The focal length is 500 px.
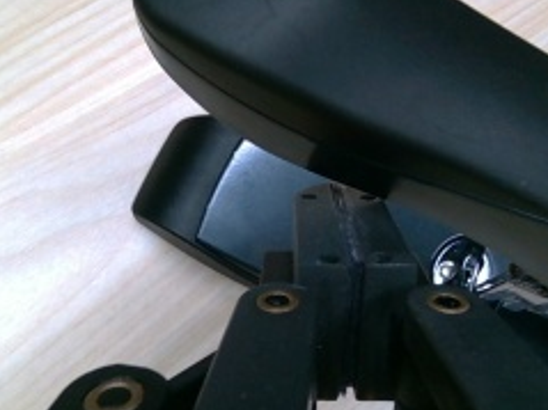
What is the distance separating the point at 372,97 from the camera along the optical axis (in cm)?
7.8

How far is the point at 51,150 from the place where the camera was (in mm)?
174

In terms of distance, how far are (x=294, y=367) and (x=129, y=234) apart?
0.380 feet

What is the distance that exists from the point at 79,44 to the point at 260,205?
3.69 inches

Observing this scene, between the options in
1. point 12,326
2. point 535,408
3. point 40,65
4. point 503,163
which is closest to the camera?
point 535,408

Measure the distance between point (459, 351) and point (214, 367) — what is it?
3.2cm

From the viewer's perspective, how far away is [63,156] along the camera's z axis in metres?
0.174

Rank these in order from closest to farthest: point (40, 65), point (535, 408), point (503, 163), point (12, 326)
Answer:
point (535, 408), point (503, 163), point (12, 326), point (40, 65)

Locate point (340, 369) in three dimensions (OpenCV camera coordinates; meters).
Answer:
(0.012, 0.029, 0.084)

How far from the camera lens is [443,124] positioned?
0.078 meters

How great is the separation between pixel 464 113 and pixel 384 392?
0.160 feet

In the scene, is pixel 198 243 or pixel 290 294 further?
pixel 198 243

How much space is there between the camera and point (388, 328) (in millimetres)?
83

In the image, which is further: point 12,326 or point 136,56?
point 136,56

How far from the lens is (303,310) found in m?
0.074

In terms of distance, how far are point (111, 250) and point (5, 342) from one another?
0.133ft

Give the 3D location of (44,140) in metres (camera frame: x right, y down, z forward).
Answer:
(-0.078, -0.022, 0.175)

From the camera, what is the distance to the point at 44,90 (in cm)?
18.2

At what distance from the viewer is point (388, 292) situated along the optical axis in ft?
0.270

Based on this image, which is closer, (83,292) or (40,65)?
(83,292)

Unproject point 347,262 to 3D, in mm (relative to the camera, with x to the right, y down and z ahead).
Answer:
(13, 10, 84)

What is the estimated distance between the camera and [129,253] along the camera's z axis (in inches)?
6.46
